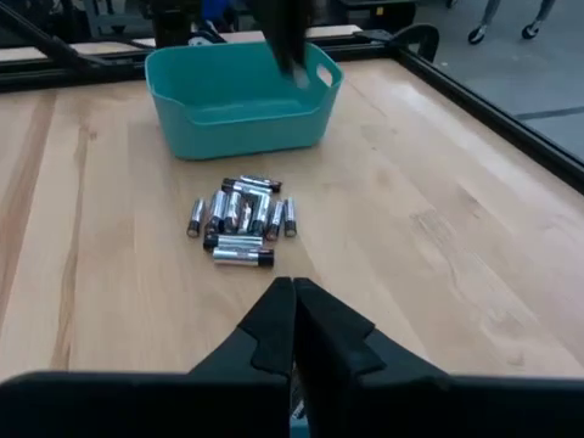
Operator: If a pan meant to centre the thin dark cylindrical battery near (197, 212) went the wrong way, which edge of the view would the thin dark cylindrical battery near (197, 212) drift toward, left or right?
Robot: left
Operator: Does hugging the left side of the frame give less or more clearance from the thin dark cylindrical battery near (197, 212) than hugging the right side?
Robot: less
